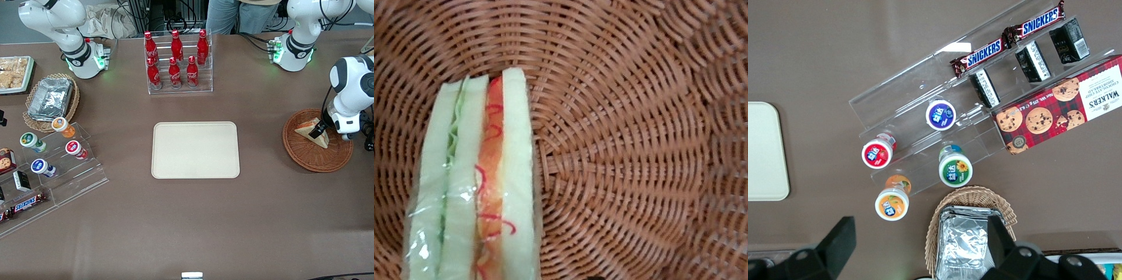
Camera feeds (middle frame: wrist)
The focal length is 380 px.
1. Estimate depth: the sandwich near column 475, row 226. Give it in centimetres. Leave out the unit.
14.6
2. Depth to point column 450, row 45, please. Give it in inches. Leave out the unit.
8.1
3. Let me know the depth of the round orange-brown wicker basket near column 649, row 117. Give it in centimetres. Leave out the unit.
21.7
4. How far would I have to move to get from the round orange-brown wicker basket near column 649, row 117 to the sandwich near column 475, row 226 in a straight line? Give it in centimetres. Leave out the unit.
11.8
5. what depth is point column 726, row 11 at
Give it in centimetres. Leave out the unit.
18.9
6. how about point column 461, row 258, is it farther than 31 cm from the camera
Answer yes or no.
No.
